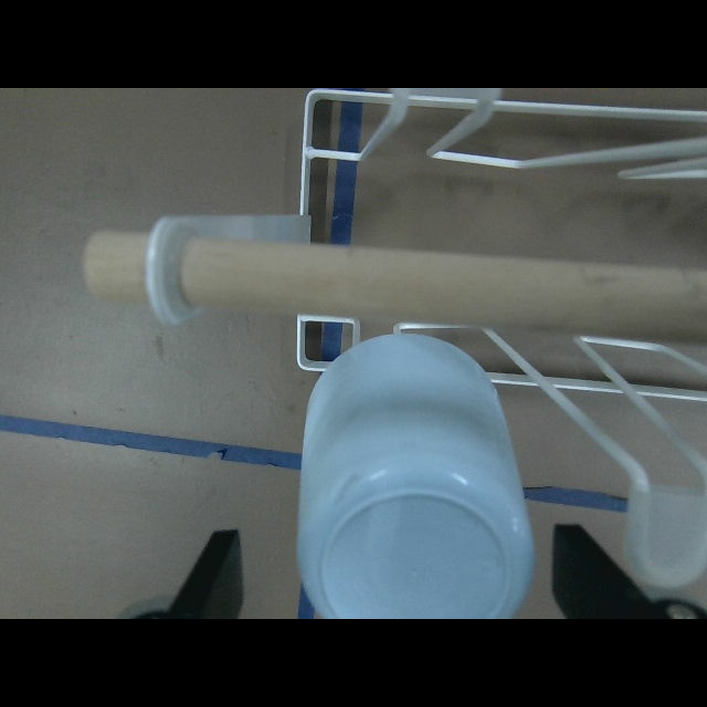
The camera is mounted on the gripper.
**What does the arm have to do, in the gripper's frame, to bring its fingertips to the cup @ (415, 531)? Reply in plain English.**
Expressed in the hand's own frame, the displacement to the cup @ (415, 531) is 0.1 inches to the right, 0.8 inches up and 1.6 inches back.

